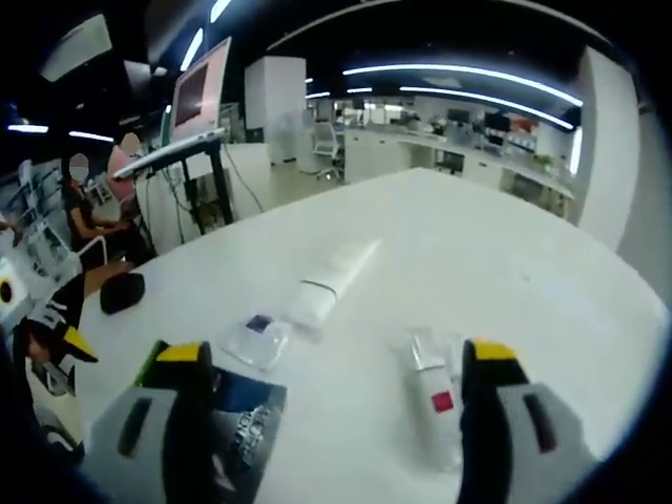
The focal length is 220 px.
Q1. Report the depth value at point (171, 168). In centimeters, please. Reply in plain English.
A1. Measured from the camera, point (171, 168) is 121.1 centimeters away.

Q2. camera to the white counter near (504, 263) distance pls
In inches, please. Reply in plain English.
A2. The distance between the lens and the white counter near (504, 263) is 11.1 inches.

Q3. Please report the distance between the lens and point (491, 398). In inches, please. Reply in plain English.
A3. The range from the camera to point (491, 398) is 2.0 inches.

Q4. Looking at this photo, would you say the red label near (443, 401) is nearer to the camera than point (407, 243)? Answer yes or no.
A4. Yes

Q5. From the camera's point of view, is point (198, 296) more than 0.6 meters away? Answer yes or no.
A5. No

